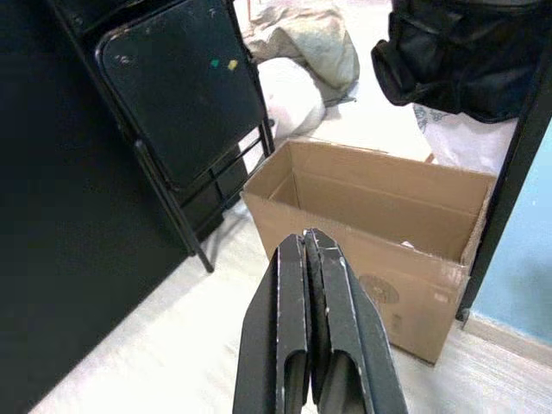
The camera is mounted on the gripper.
Prompt: Between point column 113, row 119 and point column 203, row 281, what's closest to the camera?
Response: Point column 113, row 119

Prompt: Compute the depth of point column 140, row 33 in camera coordinates. In centimetres, please.
Response: 70.7 centimeters

Prompt: Identify whichever of point column 312, row 89 and point column 59, row 370 lies farther from the camera.
Response: Point column 312, row 89

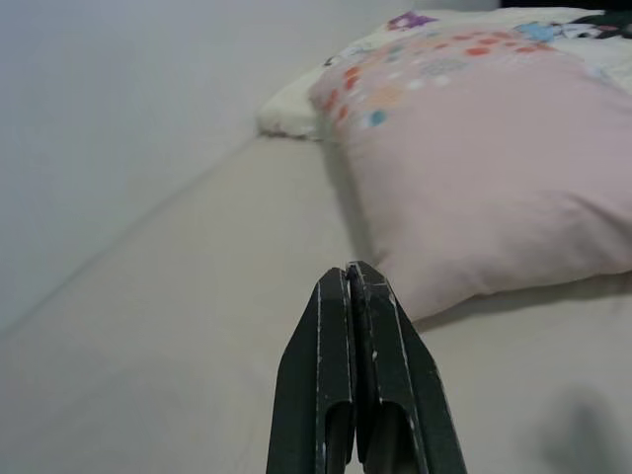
Prompt: Between point column 308, row 87 and point column 610, row 287, what's closest to the camera?
Response: Point column 610, row 287

Prompt: Compute the depth of point column 379, row 37 in camera coordinates. In centimetres, please.
Response: 101.4 centimeters

Prompt: Identify whichever of point column 556, row 292 and point column 372, row 276 lies farther from the camera.
Response: Point column 556, row 292

